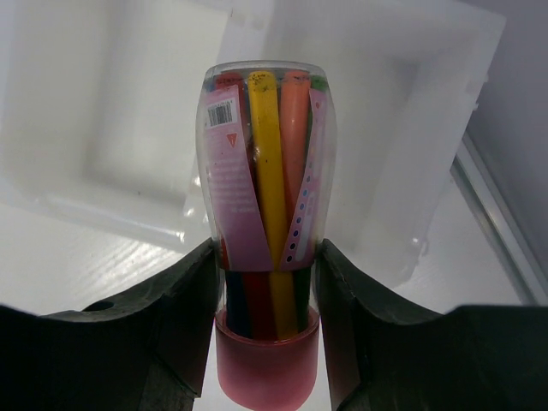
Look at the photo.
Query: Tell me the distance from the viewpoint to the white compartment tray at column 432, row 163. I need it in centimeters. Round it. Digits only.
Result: 19
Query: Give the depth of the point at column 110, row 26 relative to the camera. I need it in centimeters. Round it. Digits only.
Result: 23
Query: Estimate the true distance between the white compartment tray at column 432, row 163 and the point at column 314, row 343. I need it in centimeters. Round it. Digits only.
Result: 12
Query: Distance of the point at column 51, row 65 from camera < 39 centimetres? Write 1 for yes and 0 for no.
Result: 1
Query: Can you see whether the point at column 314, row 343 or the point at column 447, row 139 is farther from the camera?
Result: point at column 447, row 139
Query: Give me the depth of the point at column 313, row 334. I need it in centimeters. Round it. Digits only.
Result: 13
